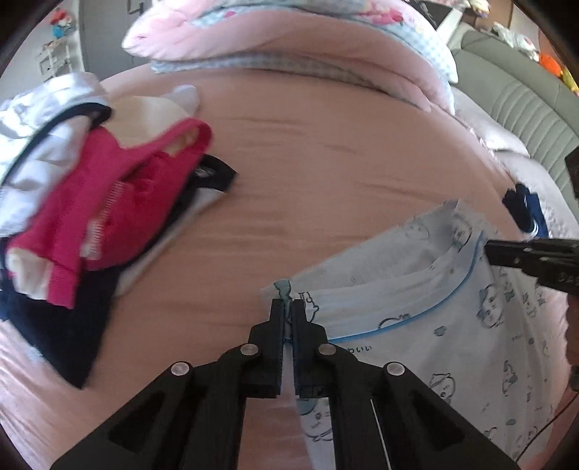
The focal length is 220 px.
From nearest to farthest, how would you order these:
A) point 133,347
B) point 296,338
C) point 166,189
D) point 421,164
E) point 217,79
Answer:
point 296,338
point 133,347
point 166,189
point 421,164
point 217,79

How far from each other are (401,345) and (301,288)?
8.2 centimetres

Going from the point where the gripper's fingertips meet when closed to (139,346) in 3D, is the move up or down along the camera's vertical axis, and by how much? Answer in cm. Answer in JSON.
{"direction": "down", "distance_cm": 3.0}

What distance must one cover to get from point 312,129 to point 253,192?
0.486 ft

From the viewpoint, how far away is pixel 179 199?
0.157m

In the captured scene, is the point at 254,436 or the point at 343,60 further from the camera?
the point at 343,60

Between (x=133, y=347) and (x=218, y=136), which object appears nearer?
(x=133, y=347)

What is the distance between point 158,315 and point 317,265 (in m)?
0.115

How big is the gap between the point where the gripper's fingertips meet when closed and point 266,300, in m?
0.016

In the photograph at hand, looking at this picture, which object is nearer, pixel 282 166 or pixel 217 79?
pixel 282 166

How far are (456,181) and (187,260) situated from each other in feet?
1.219

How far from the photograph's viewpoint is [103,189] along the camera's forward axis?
0.098 m

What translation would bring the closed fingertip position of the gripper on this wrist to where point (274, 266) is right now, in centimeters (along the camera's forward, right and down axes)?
(2.5, -0.8, -2.0)

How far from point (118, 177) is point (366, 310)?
185 mm

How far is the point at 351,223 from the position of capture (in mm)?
186

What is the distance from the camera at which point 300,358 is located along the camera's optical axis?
7.3cm

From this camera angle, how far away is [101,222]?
0.313ft

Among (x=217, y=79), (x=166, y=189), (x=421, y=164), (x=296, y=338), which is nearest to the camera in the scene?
(x=296, y=338)

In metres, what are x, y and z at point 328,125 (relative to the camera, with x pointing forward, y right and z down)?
(0.285, 0.060, -0.174)

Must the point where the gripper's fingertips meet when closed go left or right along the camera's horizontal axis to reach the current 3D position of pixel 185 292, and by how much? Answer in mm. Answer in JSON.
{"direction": "left", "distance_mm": 67}

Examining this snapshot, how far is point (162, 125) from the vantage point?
16.3cm

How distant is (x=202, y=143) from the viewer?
0.589 ft

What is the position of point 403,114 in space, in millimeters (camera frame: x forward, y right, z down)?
(379, 257, -288)

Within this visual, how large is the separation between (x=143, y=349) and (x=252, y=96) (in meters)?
0.392

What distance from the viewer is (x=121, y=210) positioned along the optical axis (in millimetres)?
108

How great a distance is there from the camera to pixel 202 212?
0.173 m

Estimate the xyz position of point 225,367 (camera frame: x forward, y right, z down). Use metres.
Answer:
(0.063, -0.020, 0.039)
